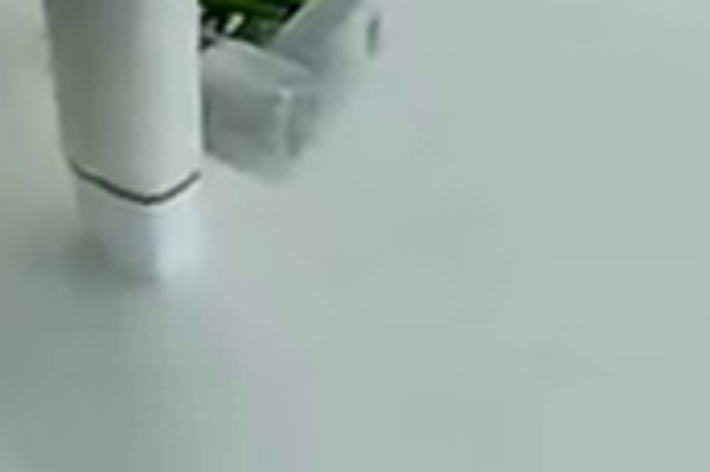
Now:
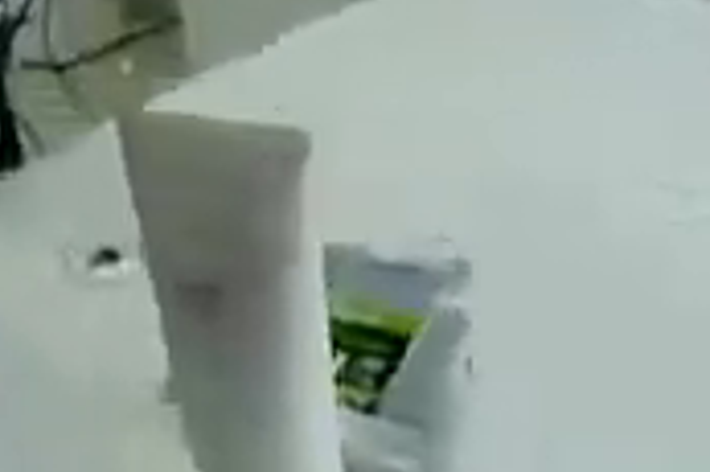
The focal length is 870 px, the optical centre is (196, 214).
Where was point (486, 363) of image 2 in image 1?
[390, 38]
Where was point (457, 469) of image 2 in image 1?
[349, 127]
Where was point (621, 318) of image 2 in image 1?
[544, 31]
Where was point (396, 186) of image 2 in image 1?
out of view
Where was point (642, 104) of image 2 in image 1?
out of view
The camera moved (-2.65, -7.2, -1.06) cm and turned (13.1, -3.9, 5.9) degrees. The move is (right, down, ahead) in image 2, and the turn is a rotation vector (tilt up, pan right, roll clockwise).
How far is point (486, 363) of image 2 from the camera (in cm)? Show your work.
Match in image 1: (390, 38)
Lens distortion: too large to triangulate
Estimated depth ≈ 40.3 cm
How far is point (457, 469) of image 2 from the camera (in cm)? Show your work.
Match in image 1: (349, 127)
Lens distortion: too large to triangulate
Estimated depth ≈ 34.3 cm
